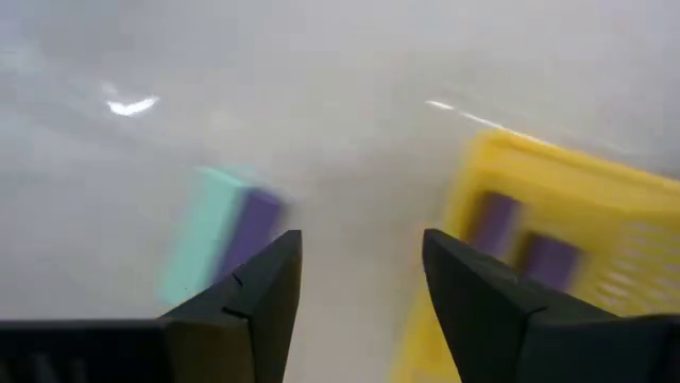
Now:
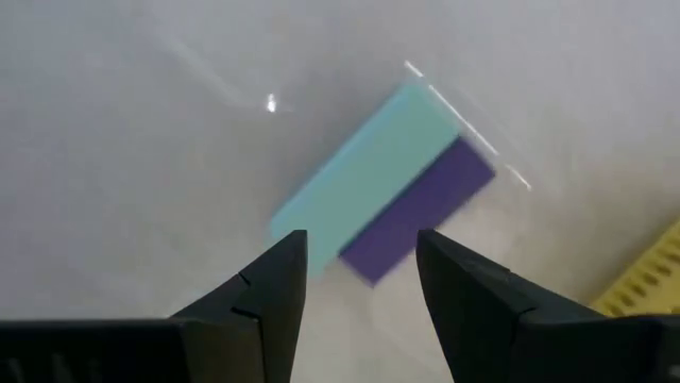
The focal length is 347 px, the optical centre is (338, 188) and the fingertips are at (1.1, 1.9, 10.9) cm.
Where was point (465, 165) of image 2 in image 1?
[261, 208]
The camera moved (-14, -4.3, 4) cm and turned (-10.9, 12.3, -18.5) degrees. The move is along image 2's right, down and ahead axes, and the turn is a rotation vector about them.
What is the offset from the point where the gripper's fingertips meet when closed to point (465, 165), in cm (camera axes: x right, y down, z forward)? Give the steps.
In image 1: (261, 208)
Lens distortion: small
With the camera's turn undone = (261, 208) rotated by (10.9, -12.3, 18.5) degrees = (185, 101)
Shift in x = 185 - 465 = -280 px
Pixels from centre = 185 - 338 = -153 px
Depth = (focal length · move right - pixels from centre · move ahead) / shift = (347 · (-14) - (-153) · 4) / (-280) = (-4858 - (-612)) / (-280) = -4246 / (-280) = 15.2 cm
Right of the camera = (x - centre x) · depth / focal length = (465 - 338) · 15.2 / 347 = 5.6 cm
Down from the camera = (y - centre y) · depth / focal length = (165 - 188) · 15.2 / 347 = -1.0 cm
Offset = (right, down, depth) - fingertips = (5.6, -1.0, 15.2) - (1.1, 1.9, 10.9) = (4.5, -2.9, 4.3) cm
Is that point where the fingertips would close? no
